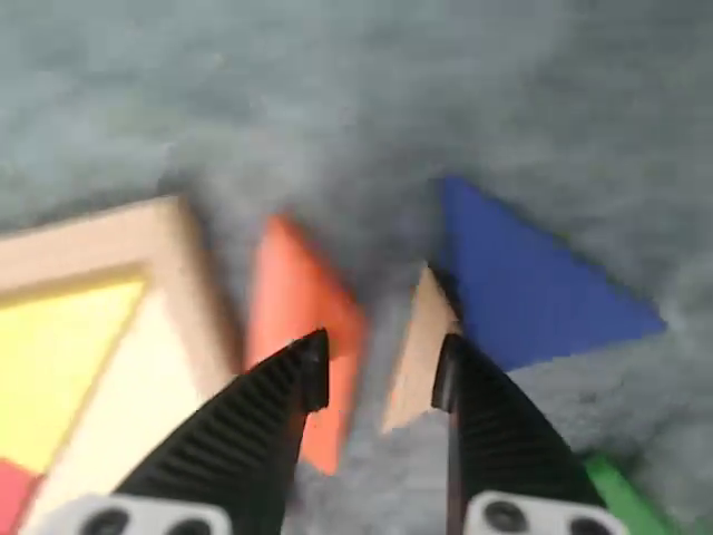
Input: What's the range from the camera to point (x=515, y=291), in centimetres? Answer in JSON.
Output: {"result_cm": 11.8}
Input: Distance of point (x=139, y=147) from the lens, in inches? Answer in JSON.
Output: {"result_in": 4.3}
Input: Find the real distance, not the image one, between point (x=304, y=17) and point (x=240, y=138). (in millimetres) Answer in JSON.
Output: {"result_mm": 27}
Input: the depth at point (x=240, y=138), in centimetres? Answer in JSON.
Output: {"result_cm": 10.8}
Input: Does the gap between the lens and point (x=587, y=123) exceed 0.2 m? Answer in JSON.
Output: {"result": false}
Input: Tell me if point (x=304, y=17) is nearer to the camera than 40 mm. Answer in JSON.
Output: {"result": false}
